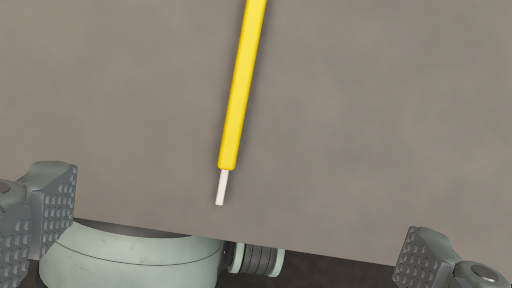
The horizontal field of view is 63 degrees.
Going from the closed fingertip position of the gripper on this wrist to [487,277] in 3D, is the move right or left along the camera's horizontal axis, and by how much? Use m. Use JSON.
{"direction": "right", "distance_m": 0.072}

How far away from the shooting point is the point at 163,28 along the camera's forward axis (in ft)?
1.25

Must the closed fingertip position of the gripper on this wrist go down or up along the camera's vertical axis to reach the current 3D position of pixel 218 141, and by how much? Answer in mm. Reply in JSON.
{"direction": "up", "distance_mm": 31}

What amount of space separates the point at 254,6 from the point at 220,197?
188mm

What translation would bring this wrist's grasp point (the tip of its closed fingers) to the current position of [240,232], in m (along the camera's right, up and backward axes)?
(-0.012, -0.067, -0.299)

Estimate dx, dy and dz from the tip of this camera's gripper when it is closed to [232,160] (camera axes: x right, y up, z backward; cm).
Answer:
(-1.9, 1.2, -26.1)

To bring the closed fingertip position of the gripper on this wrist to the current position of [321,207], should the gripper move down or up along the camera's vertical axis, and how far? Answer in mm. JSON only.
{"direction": "down", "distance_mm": 39}

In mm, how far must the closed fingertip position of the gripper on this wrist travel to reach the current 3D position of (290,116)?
273

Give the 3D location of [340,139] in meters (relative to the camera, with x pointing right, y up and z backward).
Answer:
(0.086, 0.005, -0.421)

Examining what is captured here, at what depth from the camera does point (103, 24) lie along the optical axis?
0.38m

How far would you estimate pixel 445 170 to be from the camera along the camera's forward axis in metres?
0.44

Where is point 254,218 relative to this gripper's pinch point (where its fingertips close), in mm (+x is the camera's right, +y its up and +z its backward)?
(3, -51, -295)

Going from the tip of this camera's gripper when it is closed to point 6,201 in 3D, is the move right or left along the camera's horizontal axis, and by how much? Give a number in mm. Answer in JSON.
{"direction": "left", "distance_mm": 60}

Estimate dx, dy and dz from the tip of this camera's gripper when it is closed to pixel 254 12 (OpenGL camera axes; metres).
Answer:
(0.003, 0.145, -0.222)

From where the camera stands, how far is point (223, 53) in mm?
392

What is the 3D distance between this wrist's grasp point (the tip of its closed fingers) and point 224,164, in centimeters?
26.3

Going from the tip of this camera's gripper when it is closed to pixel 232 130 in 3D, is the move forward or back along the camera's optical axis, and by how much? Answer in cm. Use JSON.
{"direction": "forward", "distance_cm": 25.2}

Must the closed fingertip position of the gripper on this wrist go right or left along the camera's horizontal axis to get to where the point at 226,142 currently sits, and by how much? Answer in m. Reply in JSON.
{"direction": "left", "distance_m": 0.024}
